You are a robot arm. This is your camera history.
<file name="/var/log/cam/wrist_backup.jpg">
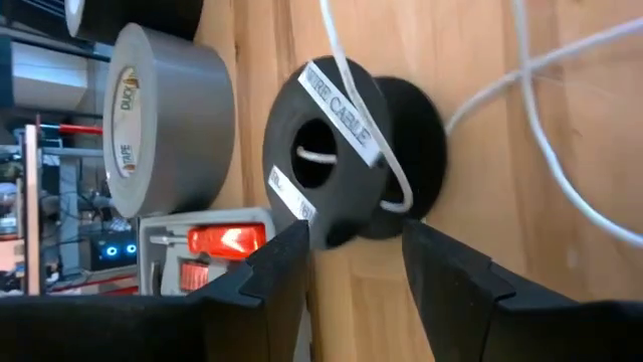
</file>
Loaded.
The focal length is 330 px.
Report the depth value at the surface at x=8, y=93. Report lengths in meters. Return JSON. {"estimate_m": 2.280}
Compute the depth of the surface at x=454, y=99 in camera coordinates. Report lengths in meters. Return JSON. {"estimate_m": 0.117}
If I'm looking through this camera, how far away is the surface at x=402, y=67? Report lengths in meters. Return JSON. {"estimate_m": 0.132}
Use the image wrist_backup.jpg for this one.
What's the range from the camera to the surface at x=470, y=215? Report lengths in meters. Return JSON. {"estimate_m": 0.113}
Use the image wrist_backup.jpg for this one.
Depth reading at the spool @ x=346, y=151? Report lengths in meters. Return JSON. {"estimate_m": 0.105}
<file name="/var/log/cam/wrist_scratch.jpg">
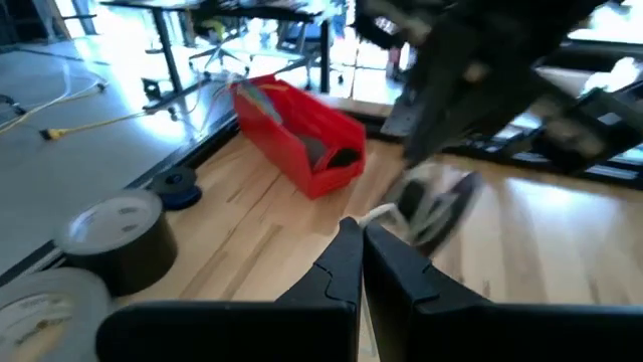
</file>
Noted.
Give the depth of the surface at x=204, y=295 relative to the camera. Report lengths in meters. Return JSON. {"estimate_m": 0.371}
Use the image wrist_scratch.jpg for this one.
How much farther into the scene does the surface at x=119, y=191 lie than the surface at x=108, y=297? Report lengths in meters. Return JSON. {"estimate_m": 0.099}
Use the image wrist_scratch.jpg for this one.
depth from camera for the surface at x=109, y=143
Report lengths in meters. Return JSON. {"estimate_m": 2.170}
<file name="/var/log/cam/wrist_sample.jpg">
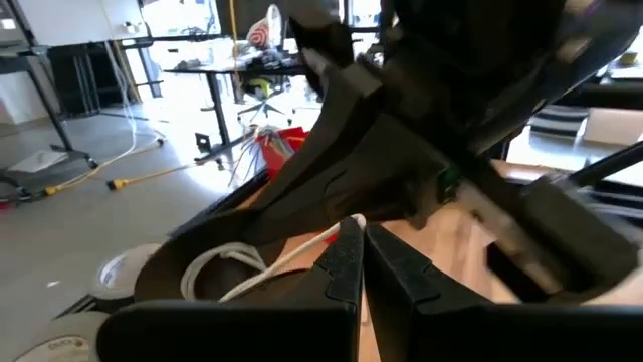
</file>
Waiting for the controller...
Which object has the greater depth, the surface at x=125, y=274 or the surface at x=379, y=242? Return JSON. {"estimate": "surface at x=125, y=274"}
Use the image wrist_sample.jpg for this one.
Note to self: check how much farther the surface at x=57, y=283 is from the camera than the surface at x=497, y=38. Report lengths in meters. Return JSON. {"estimate_m": 1.501}
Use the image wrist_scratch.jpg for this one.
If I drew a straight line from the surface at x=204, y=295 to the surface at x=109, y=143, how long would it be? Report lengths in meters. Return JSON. {"estimate_m": 2.263}
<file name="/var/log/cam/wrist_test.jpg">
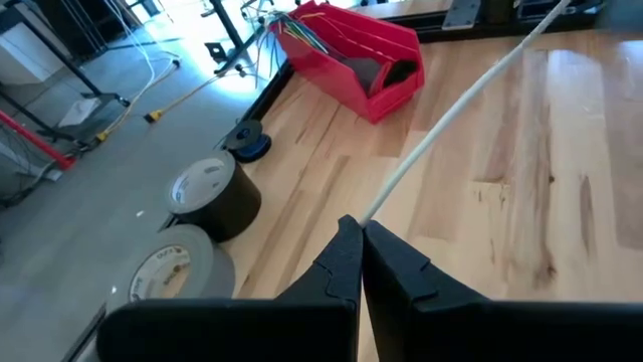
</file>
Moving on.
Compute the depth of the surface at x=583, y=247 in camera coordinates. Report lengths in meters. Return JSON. {"estimate_m": 0.297}
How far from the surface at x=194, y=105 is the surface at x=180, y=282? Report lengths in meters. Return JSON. {"estimate_m": 2.473}
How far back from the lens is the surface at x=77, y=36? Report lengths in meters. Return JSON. {"estimate_m": 3.467}
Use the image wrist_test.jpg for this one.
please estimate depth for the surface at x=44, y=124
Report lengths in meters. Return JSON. {"estimate_m": 2.686}
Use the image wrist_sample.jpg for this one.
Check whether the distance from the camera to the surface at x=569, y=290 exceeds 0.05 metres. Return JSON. {"estimate": true}
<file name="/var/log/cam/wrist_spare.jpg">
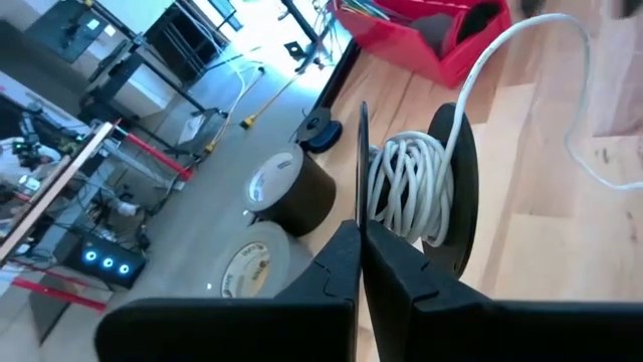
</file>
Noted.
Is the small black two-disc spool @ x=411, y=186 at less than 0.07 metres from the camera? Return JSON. {"estimate": false}
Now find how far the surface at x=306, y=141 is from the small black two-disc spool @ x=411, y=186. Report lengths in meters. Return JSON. {"estimate_m": 0.401}
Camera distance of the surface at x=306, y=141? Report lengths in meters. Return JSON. {"estimate_m": 0.512}
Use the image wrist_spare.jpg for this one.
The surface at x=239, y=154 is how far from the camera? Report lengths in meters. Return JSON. {"estimate_m": 2.691}
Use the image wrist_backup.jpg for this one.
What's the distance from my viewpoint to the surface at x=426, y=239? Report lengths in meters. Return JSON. {"estimate_m": 0.087}
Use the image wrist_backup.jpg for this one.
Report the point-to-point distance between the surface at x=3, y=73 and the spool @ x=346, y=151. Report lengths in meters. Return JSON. {"estimate_m": 3.230}
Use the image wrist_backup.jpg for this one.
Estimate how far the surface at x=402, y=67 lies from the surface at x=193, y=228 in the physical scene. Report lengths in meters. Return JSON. {"estimate_m": 0.159}
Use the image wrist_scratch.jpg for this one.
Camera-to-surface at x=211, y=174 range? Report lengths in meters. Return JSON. {"estimate_m": 0.558}
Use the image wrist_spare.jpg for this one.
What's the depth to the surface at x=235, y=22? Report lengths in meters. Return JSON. {"estimate_m": 4.162}
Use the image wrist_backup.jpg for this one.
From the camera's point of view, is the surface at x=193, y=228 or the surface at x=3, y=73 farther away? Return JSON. {"estimate": "surface at x=3, y=73"}
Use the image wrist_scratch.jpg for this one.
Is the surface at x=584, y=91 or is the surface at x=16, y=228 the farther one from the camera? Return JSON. {"estimate": "surface at x=16, y=228"}
